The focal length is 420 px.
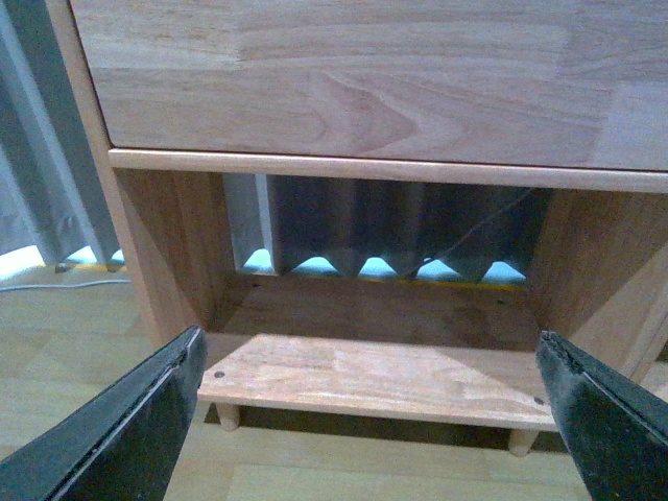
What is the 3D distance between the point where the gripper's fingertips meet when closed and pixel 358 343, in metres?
0.580

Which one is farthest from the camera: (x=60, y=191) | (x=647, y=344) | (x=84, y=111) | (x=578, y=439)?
(x=60, y=191)

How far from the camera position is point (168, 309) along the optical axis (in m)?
0.514

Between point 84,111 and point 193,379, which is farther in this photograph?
point 84,111

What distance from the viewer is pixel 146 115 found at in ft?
1.151

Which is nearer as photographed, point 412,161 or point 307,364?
point 412,161

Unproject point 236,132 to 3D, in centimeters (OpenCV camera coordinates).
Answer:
(-8.2, -10.5, 35.2)

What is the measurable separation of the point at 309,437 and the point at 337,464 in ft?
0.213

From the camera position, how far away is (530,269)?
738 millimetres

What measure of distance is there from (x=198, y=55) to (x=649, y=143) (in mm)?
361

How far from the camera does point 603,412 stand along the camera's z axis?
0.080 meters

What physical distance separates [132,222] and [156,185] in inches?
2.20

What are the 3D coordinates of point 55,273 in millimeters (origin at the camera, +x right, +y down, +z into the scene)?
(-711, 45, 1056)

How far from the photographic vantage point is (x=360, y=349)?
2.162 ft

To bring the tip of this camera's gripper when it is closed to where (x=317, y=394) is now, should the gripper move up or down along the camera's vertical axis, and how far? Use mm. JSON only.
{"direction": "down", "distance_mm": 171}

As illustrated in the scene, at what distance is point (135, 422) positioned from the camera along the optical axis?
2.81 inches

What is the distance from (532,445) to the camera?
664 mm

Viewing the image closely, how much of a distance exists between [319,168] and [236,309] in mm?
448

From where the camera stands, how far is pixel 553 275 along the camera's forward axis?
0.643m

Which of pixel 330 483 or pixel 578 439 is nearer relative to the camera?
pixel 578 439

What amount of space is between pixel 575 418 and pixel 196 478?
66.4 cm

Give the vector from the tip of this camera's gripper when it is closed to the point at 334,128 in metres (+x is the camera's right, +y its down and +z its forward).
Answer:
(-0.008, -0.127, 0.242)

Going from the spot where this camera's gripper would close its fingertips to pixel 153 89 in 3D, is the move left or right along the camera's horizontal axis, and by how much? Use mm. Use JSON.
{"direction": "left", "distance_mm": 156}

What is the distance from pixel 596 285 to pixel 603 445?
521 millimetres

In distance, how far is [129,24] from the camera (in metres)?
0.314

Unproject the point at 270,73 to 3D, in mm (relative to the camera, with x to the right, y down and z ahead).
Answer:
(-49, -143, 324)

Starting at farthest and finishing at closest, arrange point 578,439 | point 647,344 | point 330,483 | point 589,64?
1. point 330,483
2. point 647,344
3. point 589,64
4. point 578,439
